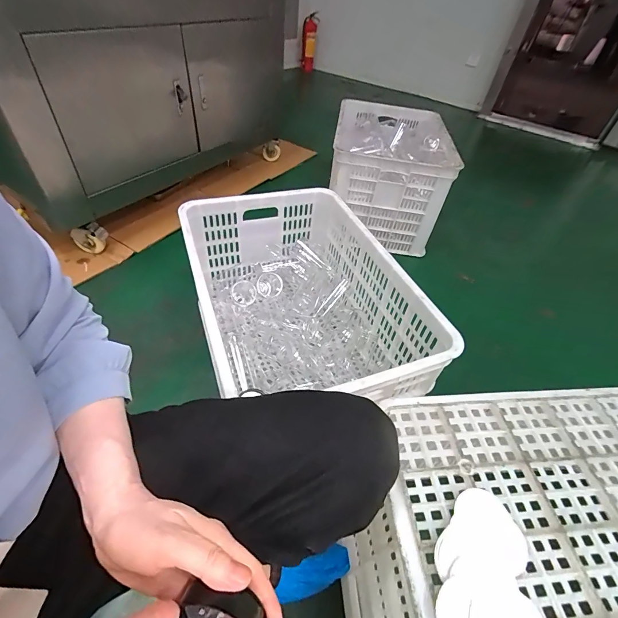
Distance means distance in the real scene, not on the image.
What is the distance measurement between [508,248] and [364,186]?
0.761 metres

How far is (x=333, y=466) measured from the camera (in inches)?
11.82

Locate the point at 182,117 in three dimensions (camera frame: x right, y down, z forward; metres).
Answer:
(-0.413, -0.627, 1.100)

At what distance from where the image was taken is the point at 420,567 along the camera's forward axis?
0.334 metres

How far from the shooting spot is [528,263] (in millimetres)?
1432

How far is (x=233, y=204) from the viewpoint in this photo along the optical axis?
2.762 feet

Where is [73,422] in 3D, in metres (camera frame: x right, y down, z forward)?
(-0.215, 0.104, 0.308)

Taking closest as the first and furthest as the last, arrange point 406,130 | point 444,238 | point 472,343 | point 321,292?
point 321,292 < point 406,130 < point 444,238 < point 472,343

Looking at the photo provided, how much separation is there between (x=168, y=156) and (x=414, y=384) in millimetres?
1100

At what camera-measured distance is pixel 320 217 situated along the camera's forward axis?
36.98 inches

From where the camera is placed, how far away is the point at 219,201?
829 mm

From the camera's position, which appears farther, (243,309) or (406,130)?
(406,130)

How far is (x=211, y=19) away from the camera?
0.971m

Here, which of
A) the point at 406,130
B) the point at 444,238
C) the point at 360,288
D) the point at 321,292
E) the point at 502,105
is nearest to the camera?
the point at 360,288

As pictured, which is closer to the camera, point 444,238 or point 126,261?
point 126,261

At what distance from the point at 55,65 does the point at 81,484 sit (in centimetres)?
119.9

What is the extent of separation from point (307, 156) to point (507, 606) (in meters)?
1.822

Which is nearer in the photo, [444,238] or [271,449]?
[271,449]

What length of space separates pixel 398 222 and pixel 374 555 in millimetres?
980

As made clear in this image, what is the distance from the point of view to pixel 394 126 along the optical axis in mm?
1290

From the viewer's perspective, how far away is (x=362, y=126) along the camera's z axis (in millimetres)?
1318

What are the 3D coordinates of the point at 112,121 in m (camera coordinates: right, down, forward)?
(-0.628, -0.600, 1.076)

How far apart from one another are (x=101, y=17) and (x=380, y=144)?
79.2 centimetres
